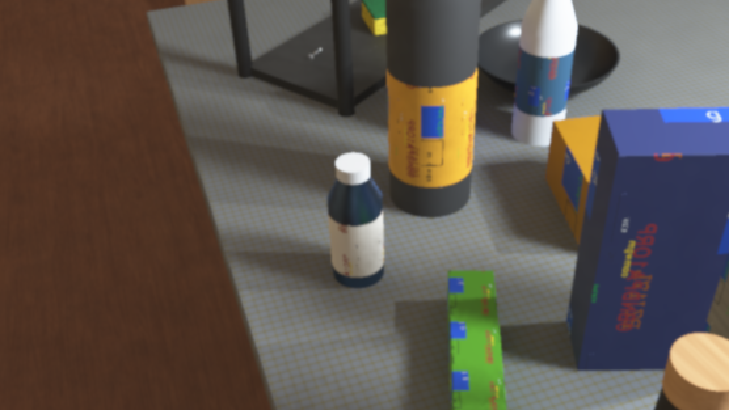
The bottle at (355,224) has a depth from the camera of 750 millimetres.
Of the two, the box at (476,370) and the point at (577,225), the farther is the point at (577,225).
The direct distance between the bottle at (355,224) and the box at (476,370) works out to 173 millimetres.
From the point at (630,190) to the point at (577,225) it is 248 millimetres.
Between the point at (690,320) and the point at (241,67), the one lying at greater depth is the point at (241,67).
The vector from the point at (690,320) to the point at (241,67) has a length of 680 millimetres.
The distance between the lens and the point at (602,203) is 616 millimetres.
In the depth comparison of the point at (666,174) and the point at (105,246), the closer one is the point at (666,174).
